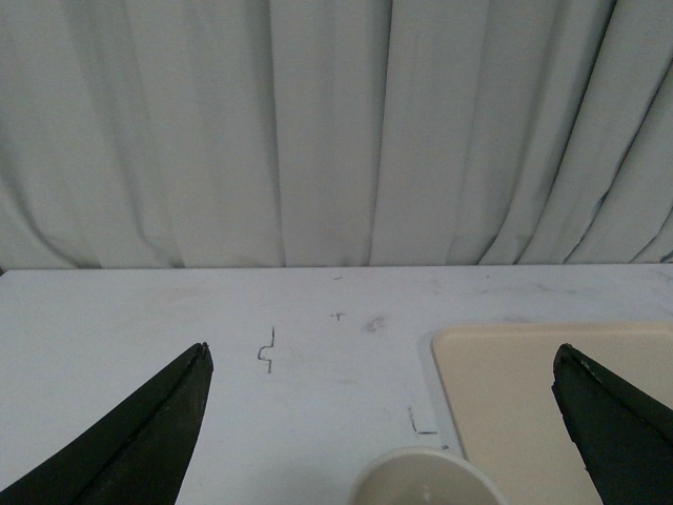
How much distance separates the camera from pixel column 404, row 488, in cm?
Roughly 27.0 centimetres from the viewpoint.
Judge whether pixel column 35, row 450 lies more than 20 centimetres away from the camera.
Yep
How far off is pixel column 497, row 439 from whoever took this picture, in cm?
Estimated at 36.8 centimetres.
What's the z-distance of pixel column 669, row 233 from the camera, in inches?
Close to 23.2 inches.
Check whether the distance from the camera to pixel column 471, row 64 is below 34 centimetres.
Nope
